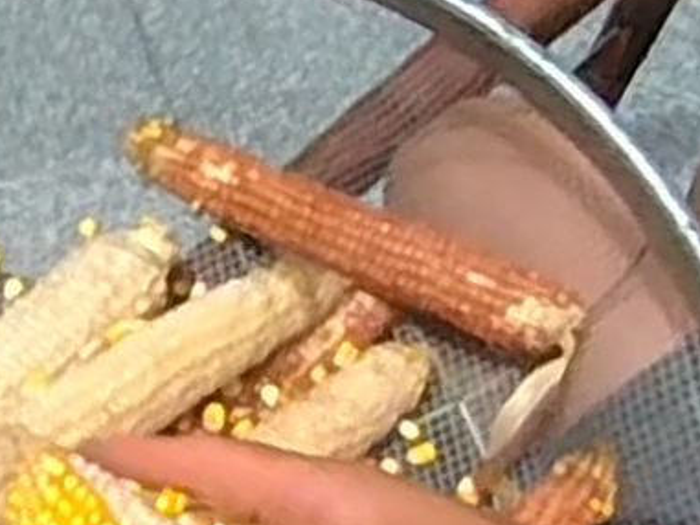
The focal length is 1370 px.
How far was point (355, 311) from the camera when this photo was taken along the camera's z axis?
0.559 metres

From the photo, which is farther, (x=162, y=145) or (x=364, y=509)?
(x=162, y=145)

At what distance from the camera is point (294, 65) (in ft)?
3.545

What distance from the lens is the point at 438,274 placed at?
535 millimetres

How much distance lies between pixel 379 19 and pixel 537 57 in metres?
0.590

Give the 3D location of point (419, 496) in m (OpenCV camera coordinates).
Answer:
(0.019, 0.065, 0.381)

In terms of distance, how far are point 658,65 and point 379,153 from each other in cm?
51.0

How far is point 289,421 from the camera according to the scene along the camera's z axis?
1.724ft

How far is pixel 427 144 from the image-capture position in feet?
1.976

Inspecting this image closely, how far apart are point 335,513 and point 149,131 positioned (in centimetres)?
24.5

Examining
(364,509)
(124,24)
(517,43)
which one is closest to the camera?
(364,509)

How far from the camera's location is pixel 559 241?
587mm

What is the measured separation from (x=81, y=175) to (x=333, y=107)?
0.667 ft

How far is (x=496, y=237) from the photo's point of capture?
60.8 cm

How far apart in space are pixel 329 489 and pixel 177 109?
0.715 m

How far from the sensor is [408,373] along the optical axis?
0.548 m

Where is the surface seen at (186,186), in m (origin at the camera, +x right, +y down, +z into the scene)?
(-0.068, -0.032, 0.568)

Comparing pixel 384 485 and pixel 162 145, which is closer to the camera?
pixel 384 485

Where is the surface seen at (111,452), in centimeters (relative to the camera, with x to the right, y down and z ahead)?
(-7.3, 5.9, 41.7)

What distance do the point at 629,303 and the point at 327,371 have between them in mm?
121

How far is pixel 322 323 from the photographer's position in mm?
554

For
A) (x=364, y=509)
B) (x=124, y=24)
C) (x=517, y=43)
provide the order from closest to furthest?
1. (x=364, y=509)
2. (x=517, y=43)
3. (x=124, y=24)
